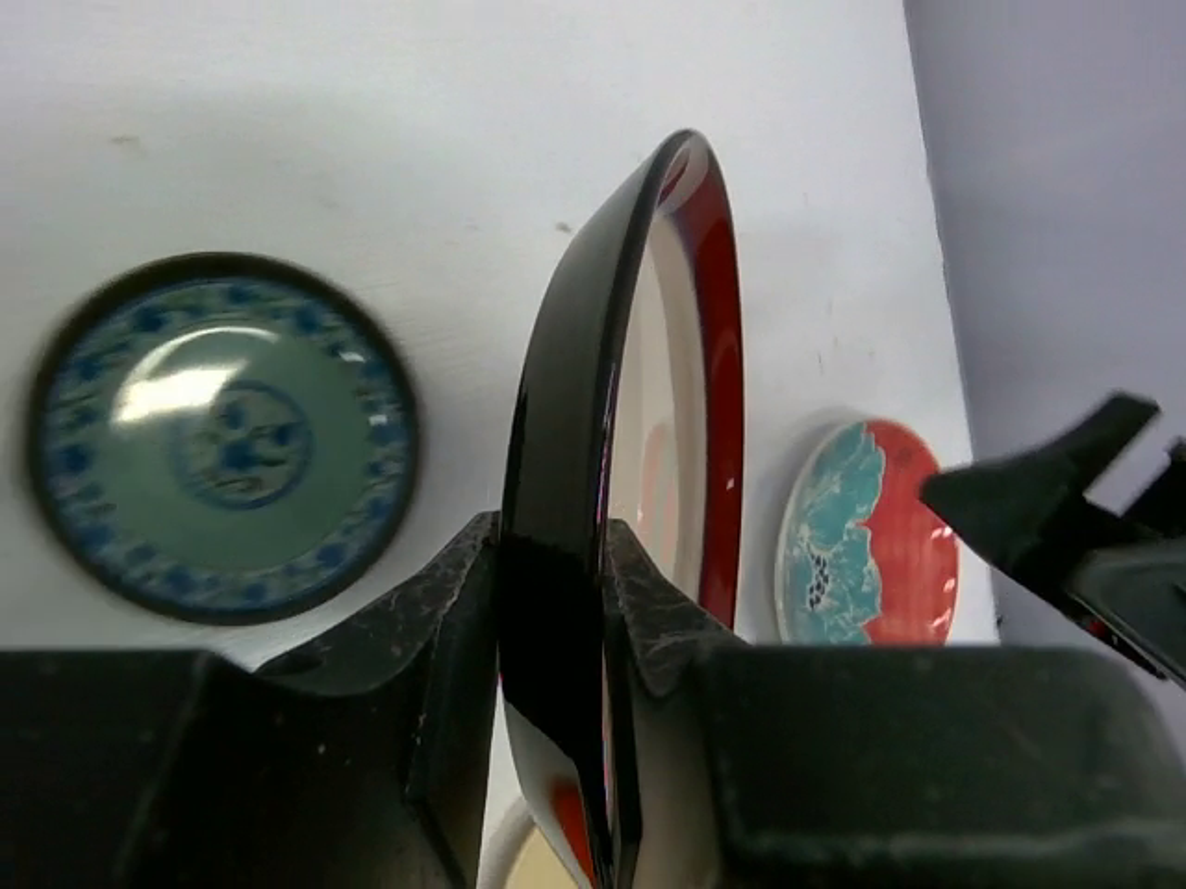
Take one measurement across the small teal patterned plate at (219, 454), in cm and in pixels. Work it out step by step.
Real size: about 14.8 cm
Opposite edges: (221, 254), (221, 623)
Size in pixels = 623 - 254 = 369 px
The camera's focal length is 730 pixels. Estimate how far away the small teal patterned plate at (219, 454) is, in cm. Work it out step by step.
Depth = focal length * real size / size in pixels = 730 * 14.8 / 369 = 29.3 cm
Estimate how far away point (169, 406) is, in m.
0.288
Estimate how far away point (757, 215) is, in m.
0.489
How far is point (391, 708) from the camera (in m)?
0.064
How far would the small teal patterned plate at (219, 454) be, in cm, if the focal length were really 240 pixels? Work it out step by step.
Depth = focal length * real size / size in pixels = 240 * 14.8 / 369 = 9.6 cm
